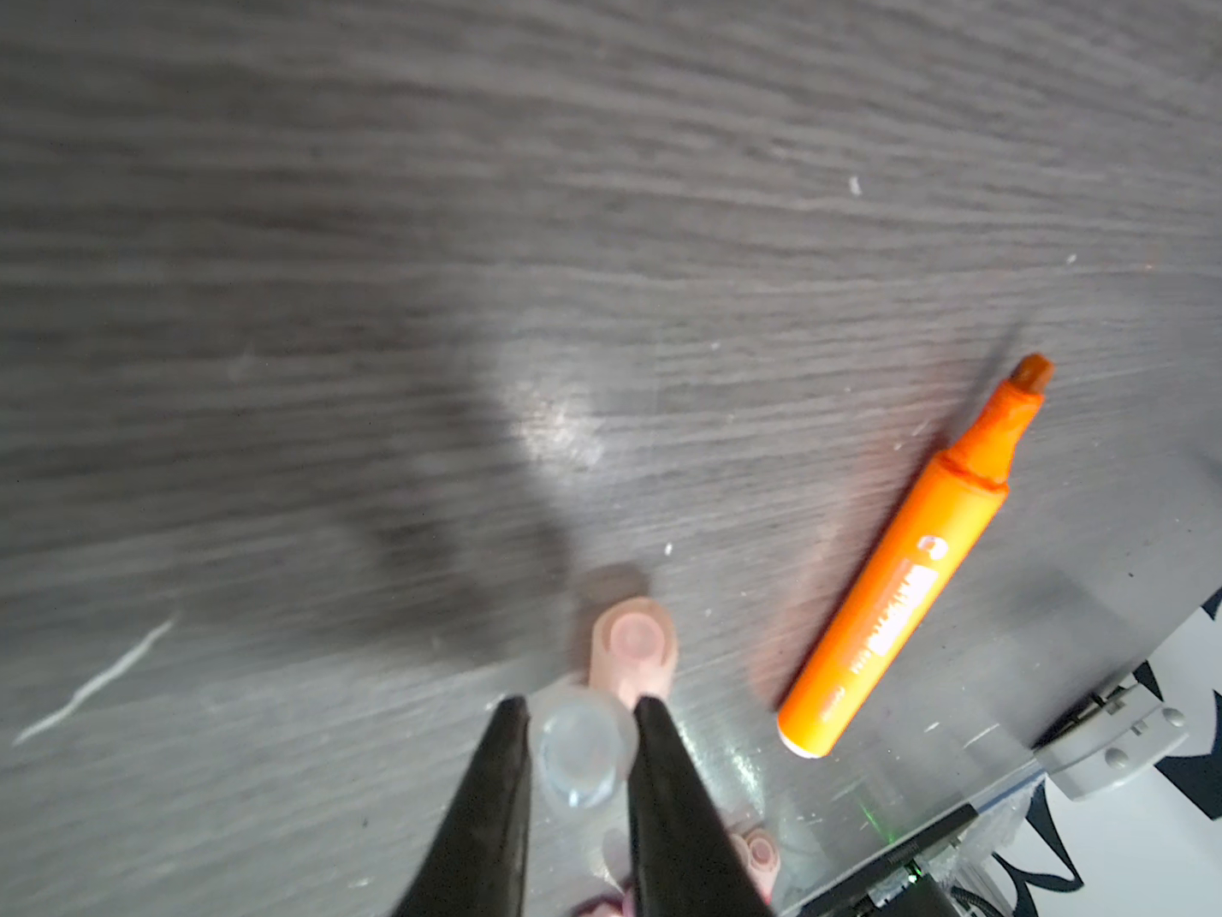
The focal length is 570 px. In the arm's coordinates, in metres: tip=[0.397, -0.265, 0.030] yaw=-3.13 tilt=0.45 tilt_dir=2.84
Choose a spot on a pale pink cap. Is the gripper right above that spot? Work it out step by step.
Pale pink cap: pixel (631, 646)
Going straight down, the gripper lands at: (535, 655)
Gap right in the picture ≈ 0.015 m
Gap up in the picture ≈ 0.005 m
Picture right, in the arm's axes = (cos(yaw), sin(yaw)) = (cos(-3.13), sin(-3.13)) = (-1.000, -0.012)
Picture up, in the arm's axes = (-sin(yaw), cos(yaw)) = (0.012, -1.000)
Move = gap right * picture right + gap up * picture up = 0.015 * (-1.000, -0.012) + 0.005 * (0.012, -1.000) = (-0.015, -0.005) m
Target = tip + move = (0.397, -0.265) + (-0.015, -0.005) = (0.382, -0.270) m
Distance to move = sqrt((-0.015)^2 + (-0.005)^2) = 0.016 m
Lined up (within 0.02 m)? 0.016 < 0.02, so yes
